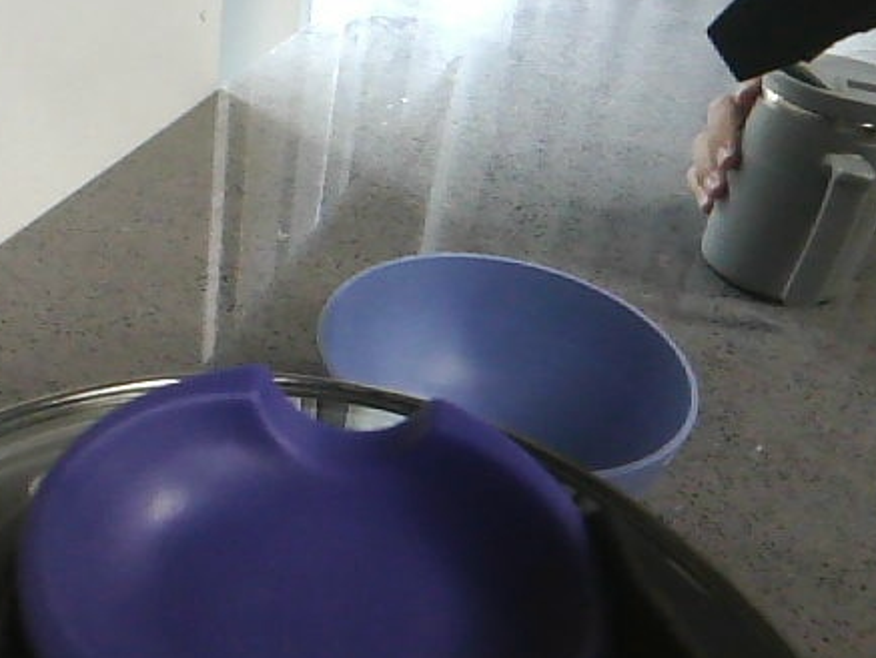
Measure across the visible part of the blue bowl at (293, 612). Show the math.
Real size ≈ 5.2 cm
Edges: (21, 589), (598, 589)
Apparent size = 598 - 21 = 577 px
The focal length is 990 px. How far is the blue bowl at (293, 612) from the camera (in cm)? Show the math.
Distance = focal length × real size / apparent size = 990 × 5.2 / 577 = 8.9 cm
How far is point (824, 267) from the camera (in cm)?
55.4
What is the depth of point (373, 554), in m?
0.098
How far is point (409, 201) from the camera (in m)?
0.636
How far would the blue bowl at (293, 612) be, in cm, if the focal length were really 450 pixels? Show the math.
Distance = focal length × real size / apparent size = 450 × 5.2 / 577 = 4.1 cm
